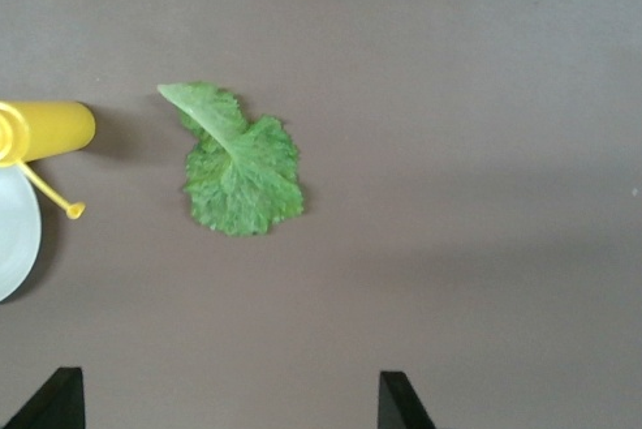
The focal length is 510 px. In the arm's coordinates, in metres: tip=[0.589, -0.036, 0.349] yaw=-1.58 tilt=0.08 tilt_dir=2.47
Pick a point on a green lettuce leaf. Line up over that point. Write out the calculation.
Green lettuce leaf: pixel (241, 170)
Going straight down, the gripper lands at: (270, 200)
Error right in the picture ≈ -0.026 m
Error up in the picture ≈ 0.031 m
Picture right, in the arm's axes = (cos(yaw), sin(yaw)) = (cos(-1.58), sin(-1.58)) = (-0.009, -1.000)
Picture up, in the arm's axes = (-sin(yaw), cos(yaw)) = (1.000, -0.009)
Move = error right · picture right + error up · picture up = -0.026 · (-0.009, -1.000) + 0.031 · (1.000, -0.009) = (0.031, 0.026) m
Goal = tip + move = (0.589, -0.036) + (0.031, 0.026) = (0.620, -0.010) m
Distance to move = √(0.031² + 0.026²) = 0.040 m
Lined up to begin with (within 0.02 m)? 0.040 ≥ 0.02, so no
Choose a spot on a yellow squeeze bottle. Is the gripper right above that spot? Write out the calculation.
Yellow squeeze bottle: pixel (0, 132)
Going straight down, the gripper lands at: (270, 200)
Error right in the picture ≈ -0.182 m
Error up in the picture ≈ 0.075 m
Picture right, in the arm's axes = (cos(yaw), sin(yaw)) = (cos(-1.58), sin(-1.58)) = (-0.009, -1.000)
Picture up, in the arm's axes = (-sin(yaw), cos(yaw)) = (1.000, -0.009)
Move = error right · picture right + error up · picture up = -0.182 · (-0.009, -1.000) + 0.075 · (1.000, -0.009) = (0.077, 0.181) m
Goal = tip + move = (0.589, -0.036) + (0.077, 0.181) = (0.666, 0.145) m
Distance to move = √(0.077² + 0.181²) = 0.197 m
Lined up (within 0.02 m)? 0.197 ≥ 0.02, so no
